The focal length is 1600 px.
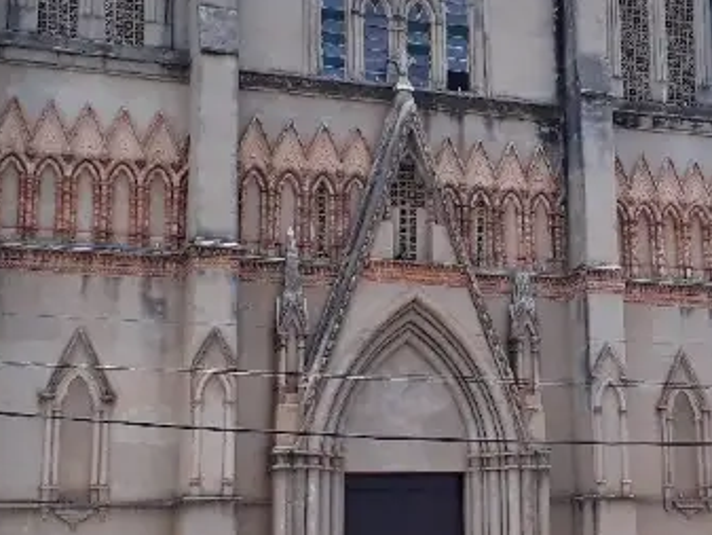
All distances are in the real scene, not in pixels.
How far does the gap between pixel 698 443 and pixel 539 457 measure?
3.70 metres

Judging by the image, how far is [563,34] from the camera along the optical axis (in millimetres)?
32971

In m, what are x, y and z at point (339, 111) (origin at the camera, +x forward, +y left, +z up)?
(31.15, 0.32, 3.04)

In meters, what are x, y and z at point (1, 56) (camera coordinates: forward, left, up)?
(29.30, 6.32, 3.80)

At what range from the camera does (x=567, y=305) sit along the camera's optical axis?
3154cm

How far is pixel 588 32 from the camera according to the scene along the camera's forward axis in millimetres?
32329

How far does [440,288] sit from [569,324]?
293 centimetres

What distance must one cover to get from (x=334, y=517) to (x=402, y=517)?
1707 millimetres

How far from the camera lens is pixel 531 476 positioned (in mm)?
30143

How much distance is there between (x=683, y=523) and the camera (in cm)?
3134

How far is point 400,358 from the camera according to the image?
30221mm

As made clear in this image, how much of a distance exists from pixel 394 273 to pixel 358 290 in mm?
802

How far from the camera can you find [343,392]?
29.4 metres

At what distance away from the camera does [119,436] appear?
28.5 m

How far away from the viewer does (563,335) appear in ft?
103

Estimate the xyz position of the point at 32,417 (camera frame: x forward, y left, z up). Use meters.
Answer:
(28.16, 5.49, -2.56)

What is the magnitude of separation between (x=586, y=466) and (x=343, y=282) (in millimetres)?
5871

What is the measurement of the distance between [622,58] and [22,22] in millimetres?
12212
